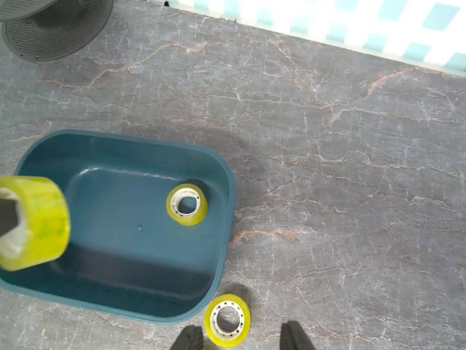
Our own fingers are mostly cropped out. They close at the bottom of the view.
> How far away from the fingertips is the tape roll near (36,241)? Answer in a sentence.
The straight-line distance between the gripper tips and the tape roll near (36,241) is 12 centimeters.
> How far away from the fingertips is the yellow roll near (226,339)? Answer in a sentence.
The straight-line distance between the gripper tips and the yellow roll near (226,339) is 17 centimeters.
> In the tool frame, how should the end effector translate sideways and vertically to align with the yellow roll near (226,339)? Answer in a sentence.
It's 2 centimeters left and 14 centimeters down in the gripper's frame.
